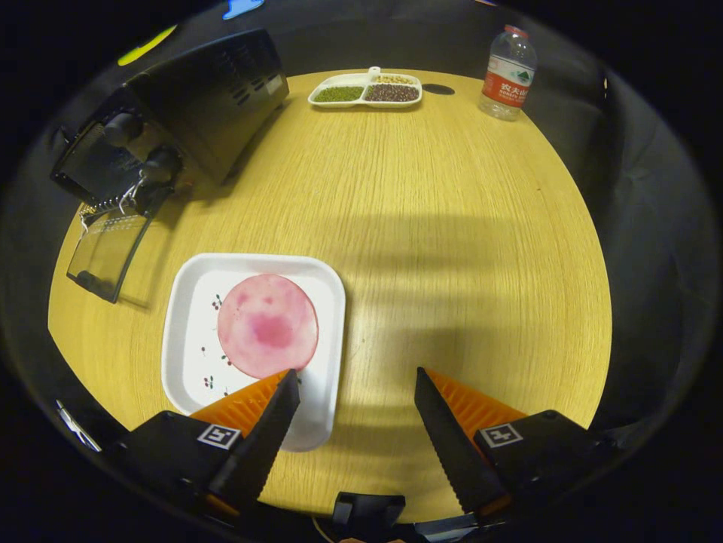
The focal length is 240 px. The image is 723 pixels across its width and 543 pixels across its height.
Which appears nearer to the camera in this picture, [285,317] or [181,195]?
[285,317]

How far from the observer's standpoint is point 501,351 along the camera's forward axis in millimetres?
140

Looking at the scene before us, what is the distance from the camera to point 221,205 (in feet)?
0.706

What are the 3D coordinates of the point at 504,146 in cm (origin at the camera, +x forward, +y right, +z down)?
(21.6, 17.3, -17.4)

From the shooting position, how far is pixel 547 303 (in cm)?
15.0

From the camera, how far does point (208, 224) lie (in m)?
0.208

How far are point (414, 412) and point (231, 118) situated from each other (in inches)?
13.46

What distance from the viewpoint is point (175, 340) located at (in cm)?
15.1

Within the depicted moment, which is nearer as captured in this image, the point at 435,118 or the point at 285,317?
the point at 285,317

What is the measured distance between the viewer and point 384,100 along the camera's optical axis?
240 millimetres

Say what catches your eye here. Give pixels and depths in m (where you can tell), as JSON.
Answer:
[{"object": "water bottle", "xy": [508, 74]}, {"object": "black toaster oven", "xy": [203, 98]}, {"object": "white divided dish", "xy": [367, 90]}, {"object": "white square plate", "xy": [193, 324], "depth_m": 0.163}]

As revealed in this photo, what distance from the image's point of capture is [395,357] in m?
0.146

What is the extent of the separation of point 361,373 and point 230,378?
0.323 ft

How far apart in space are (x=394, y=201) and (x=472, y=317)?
122 millimetres

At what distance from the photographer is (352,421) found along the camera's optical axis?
5.02 inches

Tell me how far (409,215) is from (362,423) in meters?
0.179

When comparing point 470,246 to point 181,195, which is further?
point 181,195

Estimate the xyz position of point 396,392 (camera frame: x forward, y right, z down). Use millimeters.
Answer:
(135, 22, 88)
